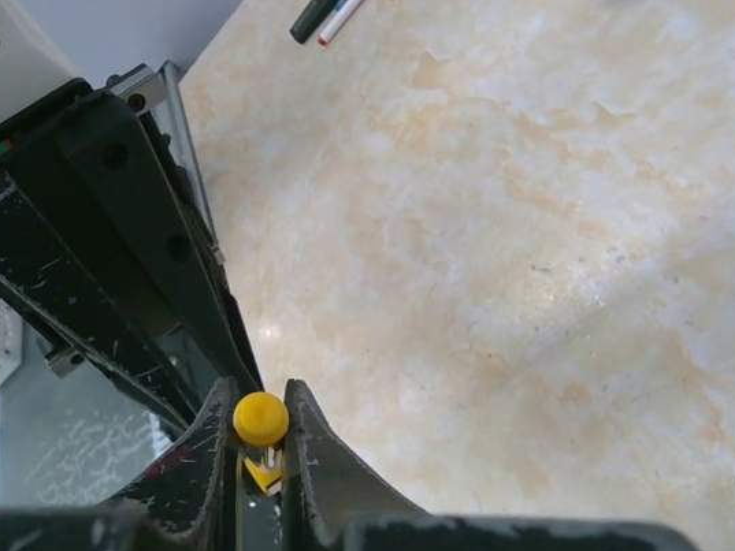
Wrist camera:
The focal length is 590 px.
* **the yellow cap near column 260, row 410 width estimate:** 1 centimeter
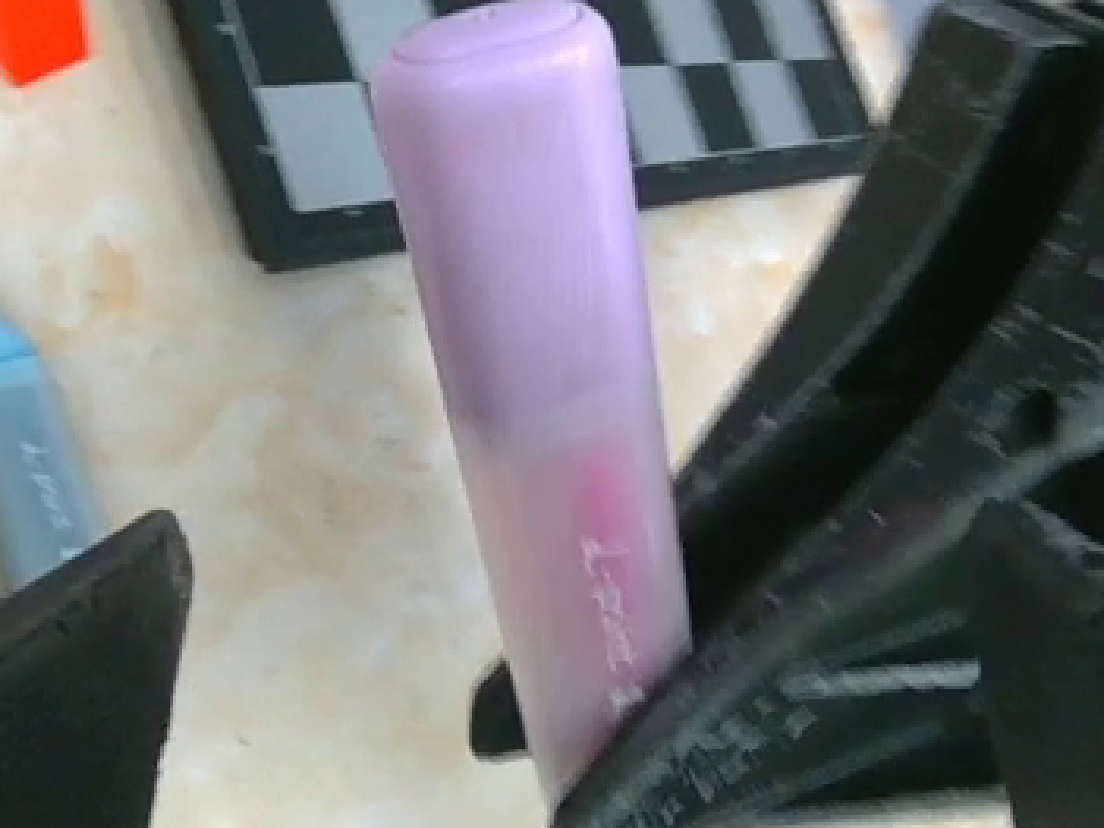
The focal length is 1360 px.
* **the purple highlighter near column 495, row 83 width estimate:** 2 centimeters
